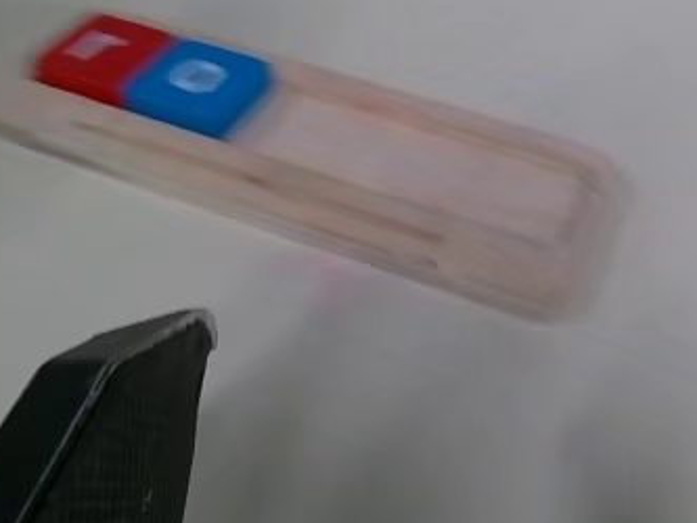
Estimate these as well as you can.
Q: How far is the spot at (109, 59) located from the spot at (570, 226), in cm? Answer in JSON.
A: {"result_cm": 14.1}
Q: Is the spot at (375, 275) nearer than 9 centimetres to the camera or not? Answer in JSON.
A: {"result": false}
Q: dist the spot at (287, 105) to the spot at (279, 130), in cm? Answer in JSON.
A: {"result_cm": 1.2}
Q: Need depth of the spot at (109, 59) from the camera. [cm] Answer in JSON.
A: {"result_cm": 24.9}
Q: What's the distance from my viewpoint to the spot at (641, 235), in cm? Answer in JSON.
A: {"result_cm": 20.7}
Q: What distance separates the spot at (641, 235) from the spot at (490, 365), in cm? Answer in JSON.
A: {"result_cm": 6.0}
Q: how far away is the spot at (279, 130) from the camera in this shot
[cm] Answer in JSON.
A: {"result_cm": 23.8}
Q: Depth estimate for the spot at (287, 105), please. [cm] Answer in JSON.
A: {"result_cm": 24.5}
